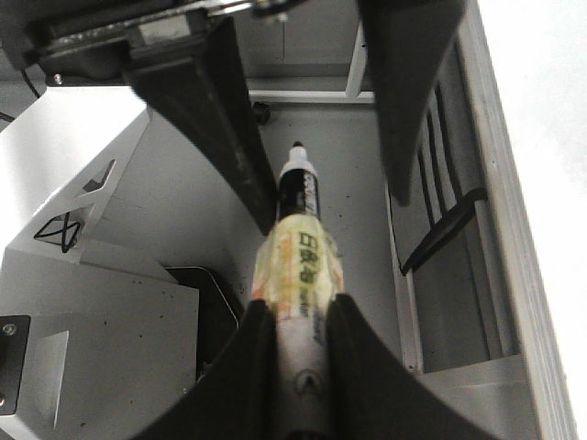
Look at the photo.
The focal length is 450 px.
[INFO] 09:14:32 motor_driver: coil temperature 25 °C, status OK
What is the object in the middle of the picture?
It is a marker pen.
The point at 293,406 and the point at 221,130: which one is nearer to the camera? Use a full sentence.
When the point at 293,406 and the point at 221,130 are compared by distance to the camera, the closer is the point at 293,406.
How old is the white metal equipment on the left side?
The photo doesn't show how old the white equipment is.
which is deeper the point at 2,21 or the point at 297,410
Use a full sentence.
Of the point at 2,21 and the point at 297,410, the camera is farther from the point at 2,21.
How far do you reckon the point at 221,130 is from the point at 293,406 (cm)? Use a full sentence.
Taking depth into account, the point at 221,130 and the point at 293,406 are 7.4 centimeters apart.
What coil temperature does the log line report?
25 °C
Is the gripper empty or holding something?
The gripper is holding something.
